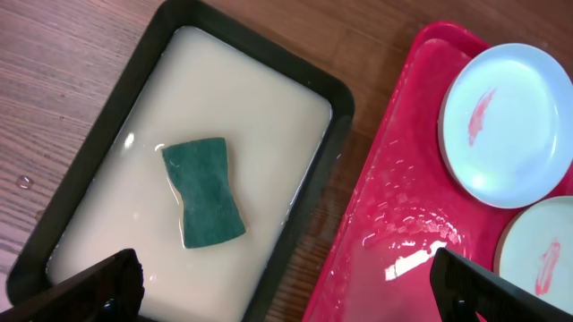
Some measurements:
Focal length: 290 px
Depth-wise, how much farther is the surface at (488, 119) than the sponge located at (203, 191)?
Answer:
3.8 inches.
I need to know: is the surface at (142, 122) nearer the camera than the surface at (349, 136) is?
Answer:
Yep.
please estimate depth for the surface at (77, 68)
Answer:
9.8 inches.
Checking: how far is the surface at (363, 282) from my camera right now?
Answer:
11.9 inches.
How far back from the lens is the surface at (382, 125)?
Answer:
12.2 inches.
